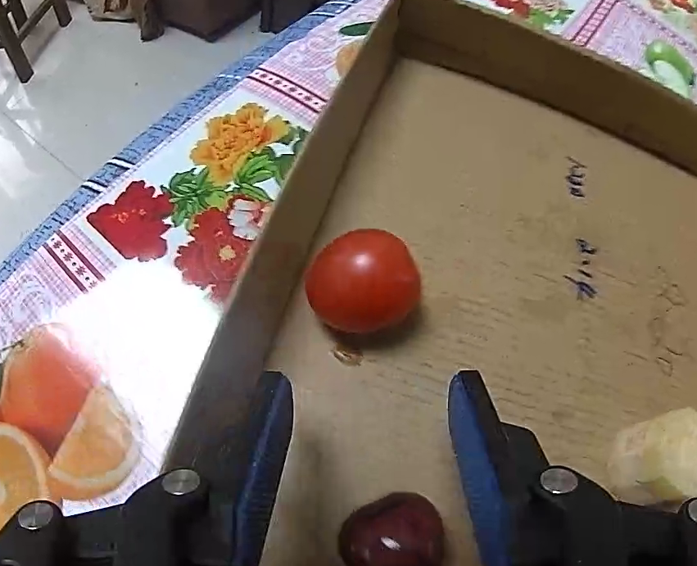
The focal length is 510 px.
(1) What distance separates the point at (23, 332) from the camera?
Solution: Its depth is about 161 millimetres.
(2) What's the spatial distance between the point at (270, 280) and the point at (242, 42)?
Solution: ~1440 millimetres
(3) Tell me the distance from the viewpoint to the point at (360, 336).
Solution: About 169 millimetres.
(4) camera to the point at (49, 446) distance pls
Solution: 146 millimetres.
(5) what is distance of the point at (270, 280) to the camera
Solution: The point at (270, 280) sits about 154 millimetres away.
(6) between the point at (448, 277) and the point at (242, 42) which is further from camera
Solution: The point at (242, 42) is deeper.
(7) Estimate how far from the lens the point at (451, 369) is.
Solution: The depth is 167 millimetres.
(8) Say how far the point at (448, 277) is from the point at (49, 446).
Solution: I get 156 millimetres.
